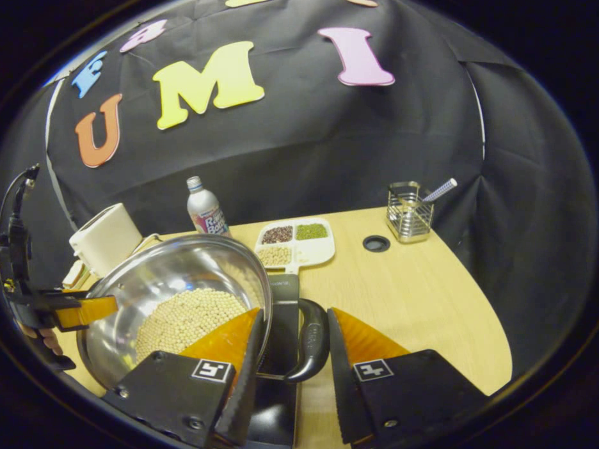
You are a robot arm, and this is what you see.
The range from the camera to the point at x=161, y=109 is 464 mm.
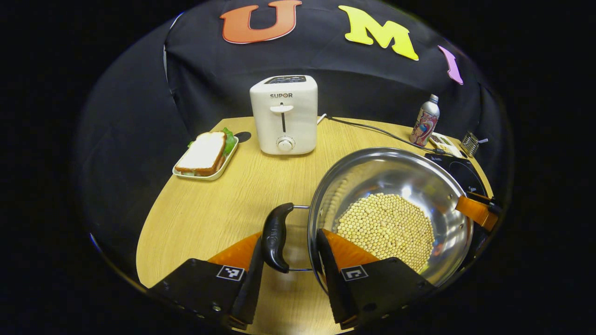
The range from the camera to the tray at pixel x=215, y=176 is 239 mm.
